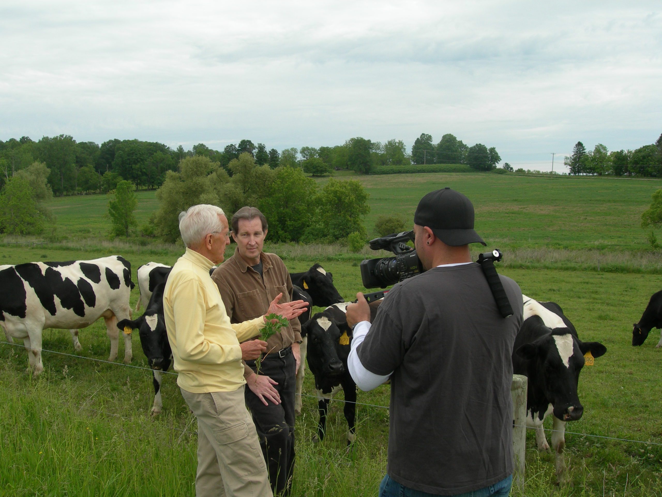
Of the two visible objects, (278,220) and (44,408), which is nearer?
(44,408)

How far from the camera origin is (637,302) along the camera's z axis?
15867 millimetres

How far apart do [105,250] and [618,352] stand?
2701 cm

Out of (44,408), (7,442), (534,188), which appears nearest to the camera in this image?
(7,442)

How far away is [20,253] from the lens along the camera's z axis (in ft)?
90.2

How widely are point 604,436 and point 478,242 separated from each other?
5959 millimetres

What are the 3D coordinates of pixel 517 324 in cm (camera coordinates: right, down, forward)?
(88, 36, 233)

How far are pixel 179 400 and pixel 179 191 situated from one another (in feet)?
109

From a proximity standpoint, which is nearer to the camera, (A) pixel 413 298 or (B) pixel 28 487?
(A) pixel 413 298

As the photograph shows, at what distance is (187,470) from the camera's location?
3691 mm

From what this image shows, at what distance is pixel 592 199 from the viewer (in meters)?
60.8

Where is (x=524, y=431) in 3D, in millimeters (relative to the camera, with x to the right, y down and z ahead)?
(1584, 1498, 4043)

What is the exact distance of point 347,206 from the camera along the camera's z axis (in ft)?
136

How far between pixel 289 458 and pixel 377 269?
5.81ft

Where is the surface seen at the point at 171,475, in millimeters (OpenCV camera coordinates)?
(-1119, 1597, 3473)

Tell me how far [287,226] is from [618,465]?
37.2 m

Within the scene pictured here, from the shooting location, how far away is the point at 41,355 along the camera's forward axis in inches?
346

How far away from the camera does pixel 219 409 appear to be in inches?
117

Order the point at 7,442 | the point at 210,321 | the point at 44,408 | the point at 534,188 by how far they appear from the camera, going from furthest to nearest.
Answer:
the point at 534,188, the point at 44,408, the point at 7,442, the point at 210,321

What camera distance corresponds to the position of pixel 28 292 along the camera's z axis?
8.59m

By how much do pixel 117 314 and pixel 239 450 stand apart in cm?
802

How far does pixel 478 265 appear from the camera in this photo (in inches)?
89.3
